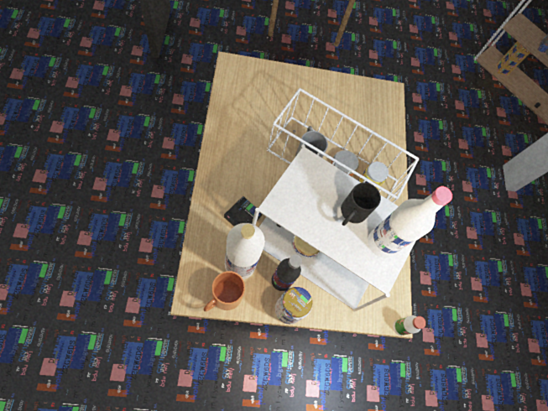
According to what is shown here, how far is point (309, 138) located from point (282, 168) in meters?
0.125

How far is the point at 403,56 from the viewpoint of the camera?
246.7cm

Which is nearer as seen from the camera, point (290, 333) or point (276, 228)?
point (276, 228)

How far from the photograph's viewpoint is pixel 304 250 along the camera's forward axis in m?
1.222

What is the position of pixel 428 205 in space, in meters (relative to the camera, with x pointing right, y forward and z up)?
(0.281, 0.774, 0.001)

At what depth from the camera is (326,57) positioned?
7.844 ft

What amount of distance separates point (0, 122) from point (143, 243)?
0.882 metres

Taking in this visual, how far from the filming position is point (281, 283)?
1.132m

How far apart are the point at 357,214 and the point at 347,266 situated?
4.81 inches

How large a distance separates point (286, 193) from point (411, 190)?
1.298 m

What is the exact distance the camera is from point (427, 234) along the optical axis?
6.810ft

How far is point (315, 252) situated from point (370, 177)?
28.0cm

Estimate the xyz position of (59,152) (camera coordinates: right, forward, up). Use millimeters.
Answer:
(-972, 1994, 242)

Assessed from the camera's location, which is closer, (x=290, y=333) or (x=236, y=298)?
(x=236, y=298)

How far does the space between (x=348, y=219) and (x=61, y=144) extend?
5.180 ft

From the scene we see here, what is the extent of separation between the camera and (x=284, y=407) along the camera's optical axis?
1728mm

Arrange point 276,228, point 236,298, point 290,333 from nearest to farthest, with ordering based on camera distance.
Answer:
point 236,298 < point 276,228 < point 290,333

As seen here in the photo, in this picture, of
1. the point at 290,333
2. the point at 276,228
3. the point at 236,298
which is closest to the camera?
the point at 236,298

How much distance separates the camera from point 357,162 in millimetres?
1354

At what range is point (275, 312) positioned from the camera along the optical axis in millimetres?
1180

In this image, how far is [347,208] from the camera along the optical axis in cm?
99.7

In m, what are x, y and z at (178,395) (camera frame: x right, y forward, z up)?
(-0.366, 1.698, -0.731)
